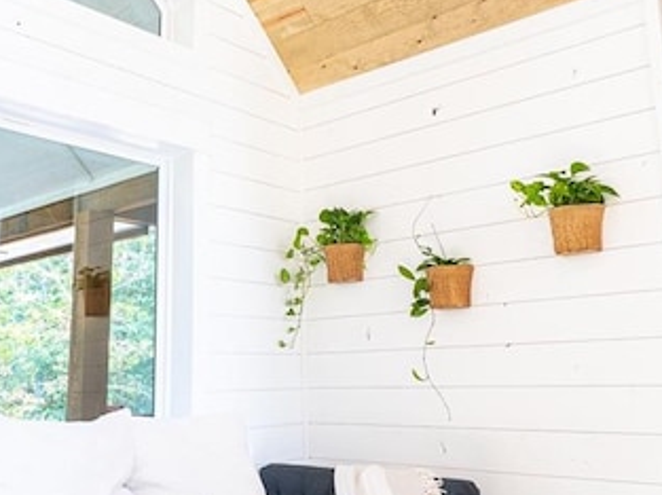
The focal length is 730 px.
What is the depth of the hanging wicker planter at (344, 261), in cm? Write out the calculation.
Edges: (324, 263), (365, 263)
True span: about 18.0 cm
Apparent span = 365 - 324 = 41 px
Depth = focal length * true span / apparent span = 730 * 18.0 / 41 = 320.5 cm
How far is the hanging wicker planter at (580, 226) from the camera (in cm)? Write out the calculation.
Edges: (548, 220), (604, 220)
True span: about 19.6 cm
Apparent span = 604 - 548 = 56 px
Depth = focal length * true span / apparent span = 730 * 19.6 / 56 = 255.5 cm
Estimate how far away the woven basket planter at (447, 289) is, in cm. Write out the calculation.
Edges: (427, 286), (472, 286)
True span: about 17.6 cm
Apparent span = 472 - 427 = 45 px
Depth = focal length * true span / apparent span = 730 * 17.6 / 45 = 285.5 cm
